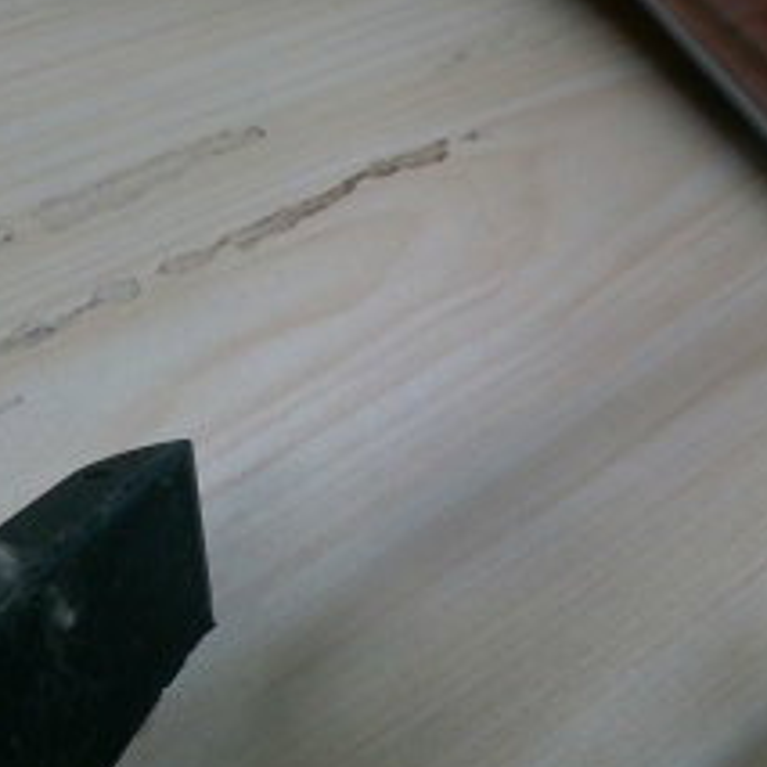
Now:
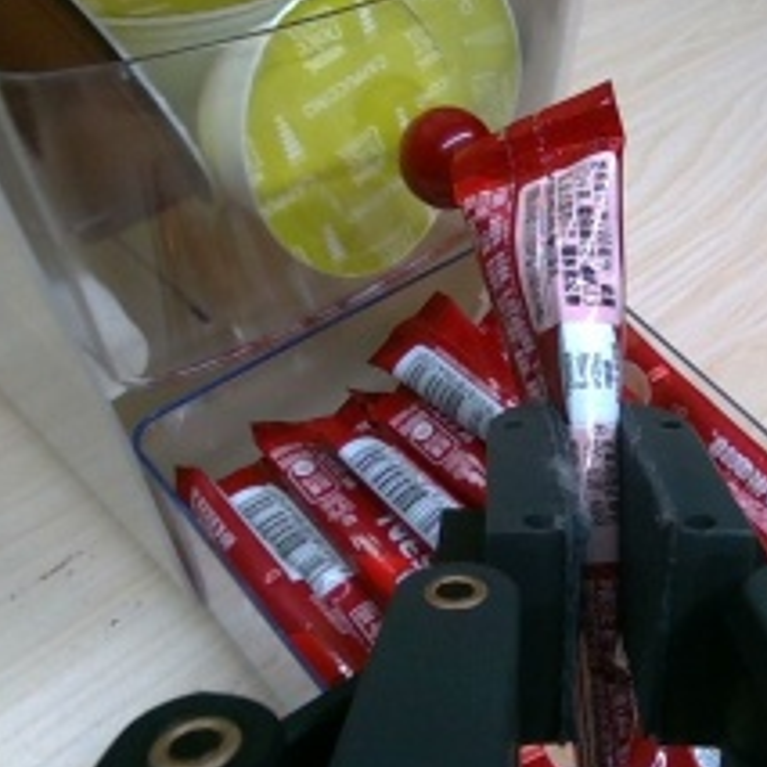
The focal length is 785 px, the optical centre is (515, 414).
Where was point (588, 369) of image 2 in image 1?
out of view
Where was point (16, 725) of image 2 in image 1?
[314, 33]
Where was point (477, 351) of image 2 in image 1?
out of view
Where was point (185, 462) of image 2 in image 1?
out of view
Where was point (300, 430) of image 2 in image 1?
out of view
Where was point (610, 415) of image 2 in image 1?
out of view
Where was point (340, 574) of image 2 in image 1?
out of view
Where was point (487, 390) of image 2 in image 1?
out of view
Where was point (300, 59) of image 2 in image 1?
out of view
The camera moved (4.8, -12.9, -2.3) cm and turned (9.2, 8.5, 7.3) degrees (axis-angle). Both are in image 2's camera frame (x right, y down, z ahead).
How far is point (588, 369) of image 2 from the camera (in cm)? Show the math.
Match in image 1: out of view, so can't triangulate
Estimated depth ≈ 9.9 cm
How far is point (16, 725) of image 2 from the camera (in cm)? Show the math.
Match in image 1: (314, 33)
Lens distortion: small
Corrected for the turn = (314, 33) rotated by (-9.2, -8.5, -7.3) degrees = (161, 198)
Shift in y = 198 − 725 = -527 px
Pixels from centre = 198 − 414 = -216 px
Depth = (focal length × move down − pixels from centre × move ahead) / shift = (785 × (-12.9) − (-216) × (-2.3)) / (-527) = (-10126.5 − 496.8) / (-527) = -10623.3 / (-527) = 20.2 cm
